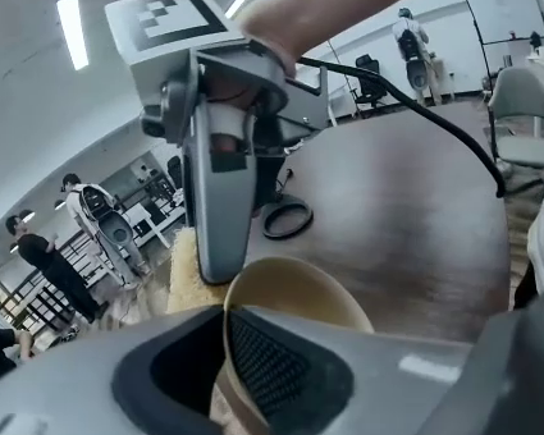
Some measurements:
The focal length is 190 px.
(1) Depth reading at the spot at pixel (x=87, y=307)?
Solution: 5.1ft
(2) Is the scrubber seen at (x=184, y=282) more than 0.19ft from where the picture was taken?
Solution: yes
(3) Work out which of the spot at pixel (x=45, y=232) and the spot at pixel (x=59, y=141) is closer to the camera.
Solution: the spot at pixel (x=59, y=141)
